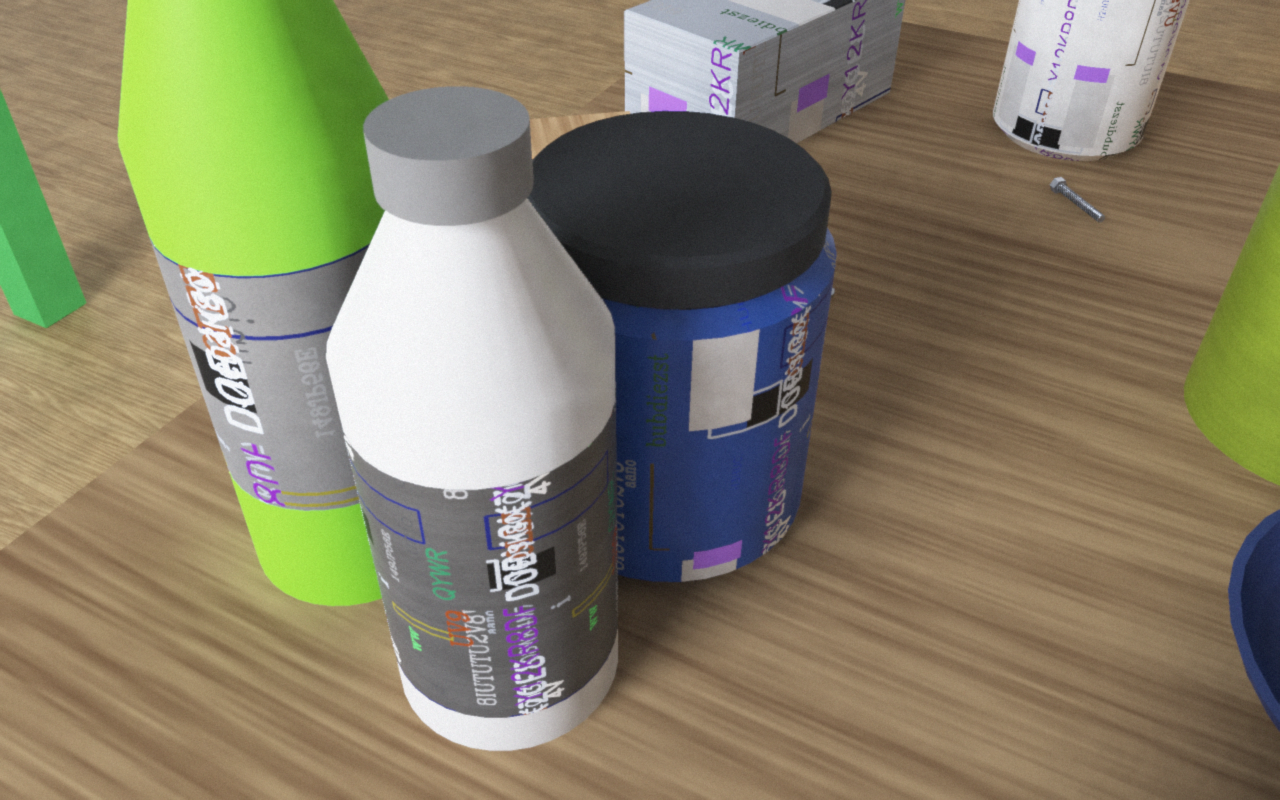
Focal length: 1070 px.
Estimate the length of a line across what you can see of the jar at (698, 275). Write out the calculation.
Real span ≈ 13.1 cm
Opposite edges: (659, 111), (765, 551)
Span in pixels = √((765 − 659)² + (551 − 111)²) = 453 px
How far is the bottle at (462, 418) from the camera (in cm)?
22.3
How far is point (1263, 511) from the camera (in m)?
0.34
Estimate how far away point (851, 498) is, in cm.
34.6
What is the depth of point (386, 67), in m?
2.34
